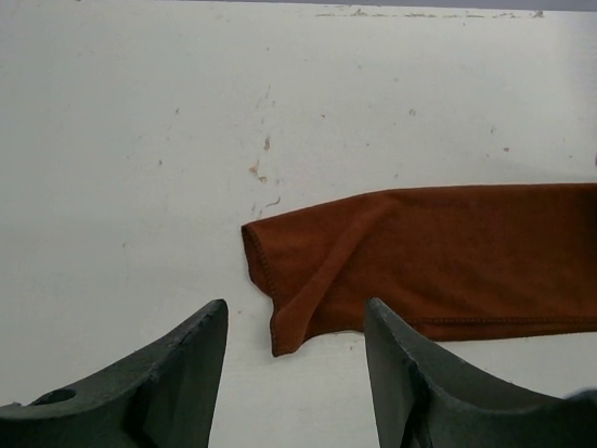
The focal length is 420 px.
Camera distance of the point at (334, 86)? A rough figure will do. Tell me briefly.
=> 469 millimeters from the camera.
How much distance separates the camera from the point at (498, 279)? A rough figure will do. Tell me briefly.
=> Close to 381 millimeters.
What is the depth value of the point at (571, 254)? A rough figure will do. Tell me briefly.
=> It's about 393 millimeters away.
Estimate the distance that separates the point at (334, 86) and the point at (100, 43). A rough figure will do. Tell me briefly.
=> My estimate is 265 millimeters.
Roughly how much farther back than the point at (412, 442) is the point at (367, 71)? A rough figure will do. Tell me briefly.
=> The point at (367, 71) is 400 millimeters farther back.
